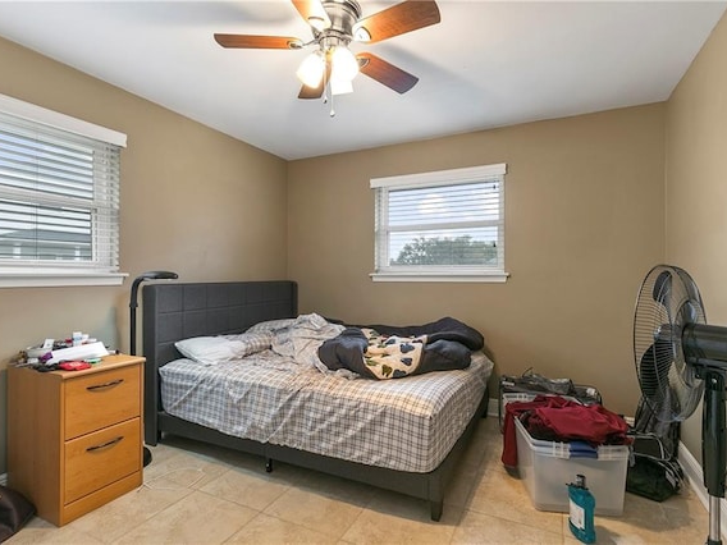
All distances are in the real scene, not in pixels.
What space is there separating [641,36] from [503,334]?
2224 millimetres

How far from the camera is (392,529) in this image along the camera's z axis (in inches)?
70.5

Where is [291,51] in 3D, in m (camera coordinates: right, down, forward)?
(-0.42, -1.30, 2.20)

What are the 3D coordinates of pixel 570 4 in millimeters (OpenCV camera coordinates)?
(1001, -1297, 1788)

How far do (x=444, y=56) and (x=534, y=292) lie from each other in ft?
6.47

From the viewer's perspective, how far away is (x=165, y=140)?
2.97 m

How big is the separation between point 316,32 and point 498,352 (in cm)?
274

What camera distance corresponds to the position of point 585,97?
272 cm

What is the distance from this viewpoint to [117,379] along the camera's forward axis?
208 cm

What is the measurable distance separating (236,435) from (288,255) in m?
2.33

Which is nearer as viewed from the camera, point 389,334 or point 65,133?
point 65,133

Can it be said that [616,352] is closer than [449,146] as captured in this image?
Yes

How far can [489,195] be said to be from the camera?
11.0ft

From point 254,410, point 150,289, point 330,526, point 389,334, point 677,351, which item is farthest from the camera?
point 389,334

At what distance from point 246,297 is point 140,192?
124 centimetres

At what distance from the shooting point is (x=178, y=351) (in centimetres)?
283

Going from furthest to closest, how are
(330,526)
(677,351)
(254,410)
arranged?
(254,410), (330,526), (677,351)

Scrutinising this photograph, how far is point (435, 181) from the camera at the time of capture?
352 centimetres

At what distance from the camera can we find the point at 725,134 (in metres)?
1.83

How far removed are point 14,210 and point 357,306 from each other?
2696 mm

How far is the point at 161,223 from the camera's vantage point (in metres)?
2.95

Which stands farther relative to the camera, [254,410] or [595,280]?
[595,280]

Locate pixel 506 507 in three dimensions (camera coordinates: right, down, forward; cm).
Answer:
(75, 123, 195)
